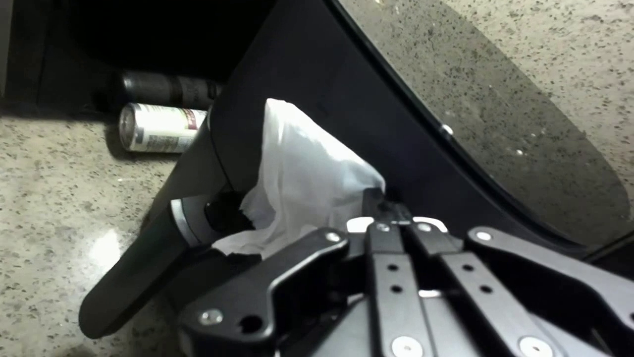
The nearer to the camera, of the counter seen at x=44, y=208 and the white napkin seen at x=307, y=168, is the white napkin.
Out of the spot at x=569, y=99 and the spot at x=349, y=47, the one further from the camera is the spot at x=569, y=99.
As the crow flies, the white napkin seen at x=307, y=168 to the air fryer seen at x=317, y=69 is 61mm.
